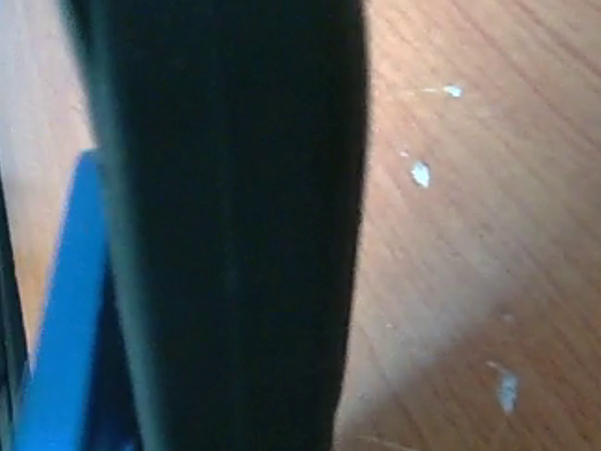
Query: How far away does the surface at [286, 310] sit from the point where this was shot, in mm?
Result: Roughly 39 millimetres
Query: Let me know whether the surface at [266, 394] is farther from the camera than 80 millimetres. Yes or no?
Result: No
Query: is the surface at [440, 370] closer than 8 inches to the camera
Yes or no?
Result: Yes
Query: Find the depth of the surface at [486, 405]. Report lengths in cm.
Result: Roughly 13.3 centimetres
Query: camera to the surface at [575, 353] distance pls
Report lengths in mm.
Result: Roughly 120 millimetres
